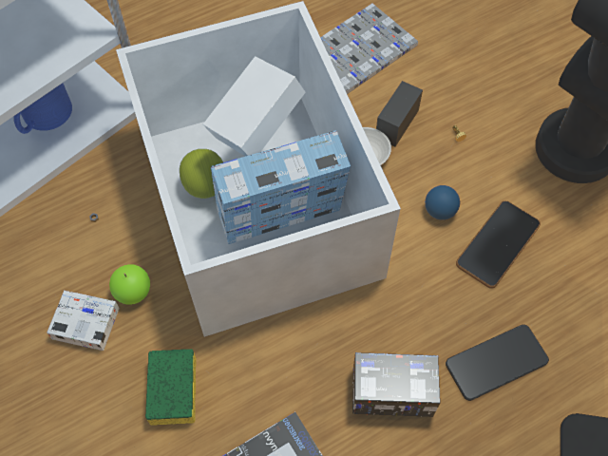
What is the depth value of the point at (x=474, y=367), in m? 1.18 m
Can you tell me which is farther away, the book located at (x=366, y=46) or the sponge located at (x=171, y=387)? the book
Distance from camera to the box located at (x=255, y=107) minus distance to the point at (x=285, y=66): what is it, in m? -0.19 m
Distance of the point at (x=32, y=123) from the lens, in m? 1.36 m
